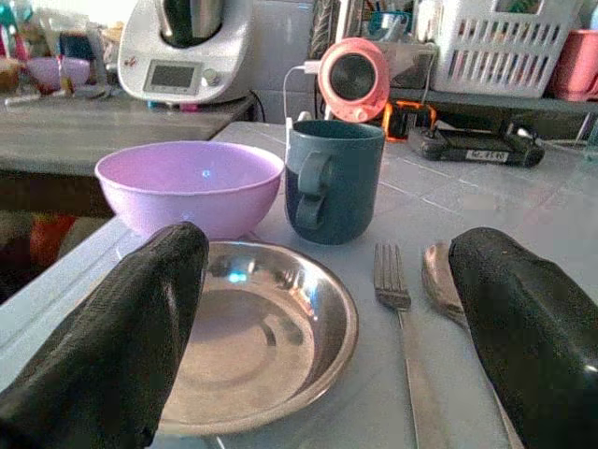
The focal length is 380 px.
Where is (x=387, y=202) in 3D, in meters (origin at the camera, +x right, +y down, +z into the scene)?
(0.098, -0.016, 0.410)

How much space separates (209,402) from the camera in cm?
17.2

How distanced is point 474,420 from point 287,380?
8.9 cm

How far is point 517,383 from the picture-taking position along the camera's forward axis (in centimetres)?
7.0

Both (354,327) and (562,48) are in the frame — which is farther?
(562,48)

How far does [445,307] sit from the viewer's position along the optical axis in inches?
9.42

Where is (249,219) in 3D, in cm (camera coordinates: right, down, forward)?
(-3.4, 0.1, 27.0)

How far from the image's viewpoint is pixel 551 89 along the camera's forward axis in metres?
0.72

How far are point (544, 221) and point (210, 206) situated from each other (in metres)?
0.35

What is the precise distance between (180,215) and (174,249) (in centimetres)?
16.4

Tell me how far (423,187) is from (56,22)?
104.1 cm

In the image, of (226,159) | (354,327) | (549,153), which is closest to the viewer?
(354,327)

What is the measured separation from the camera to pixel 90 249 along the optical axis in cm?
28.4

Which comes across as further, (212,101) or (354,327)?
(212,101)

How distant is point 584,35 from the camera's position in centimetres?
64.6

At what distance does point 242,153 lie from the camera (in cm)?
34.9

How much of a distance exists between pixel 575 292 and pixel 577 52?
0.80 meters

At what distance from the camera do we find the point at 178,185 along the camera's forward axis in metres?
0.33

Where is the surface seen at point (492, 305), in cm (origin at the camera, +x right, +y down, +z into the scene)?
(4.1, 1.8, 7.8)

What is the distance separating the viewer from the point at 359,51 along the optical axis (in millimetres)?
654

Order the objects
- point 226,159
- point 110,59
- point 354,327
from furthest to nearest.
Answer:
point 110,59 → point 226,159 → point 354,327

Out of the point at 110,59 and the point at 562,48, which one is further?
the point at 110,59
